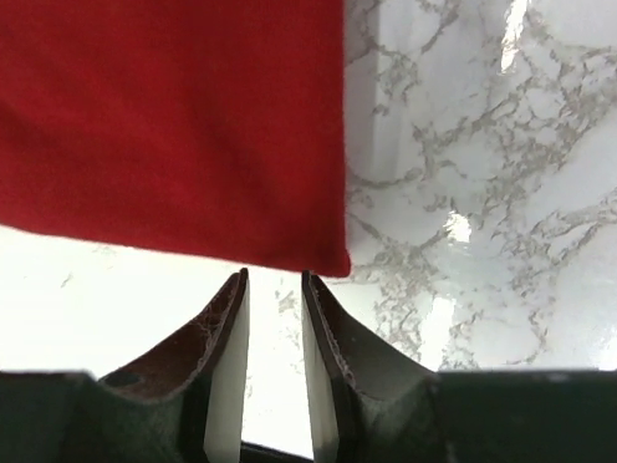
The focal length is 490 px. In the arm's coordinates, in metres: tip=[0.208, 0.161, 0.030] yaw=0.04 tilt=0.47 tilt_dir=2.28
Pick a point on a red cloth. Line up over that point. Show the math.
Red cloth: at (123, 79)
Spot straight below the gripper: (287, 258)
Offset right in the image ≈ -0.052 m
Offset up in the image ≈ 0.056 m
Image right, in the arm's axes = (cos(yaw), sin(yaw)) = (cos(0.04), sin(0.04)) = (0.999, 0.040)
Image up, in the arm's axes = (-sin(yaw), cos(yaw)) = (-0.040, 0.999)
Move = offset right · image right + offset up · image up = -0.052 · (0.999, 0.040) + 0.056 · (-0.040, 0.999) = (-0.054, 0.054) m
Target = tip + move = (0.208, 0.161) + (-0.054, 0.054) = (0.154, 0.215) m
Length of the move = √((-0.054)² + 0.054²) = 0.076 m
Lined up before moving (within 0.02 m)? 0.076 ≥ 0.02, so no
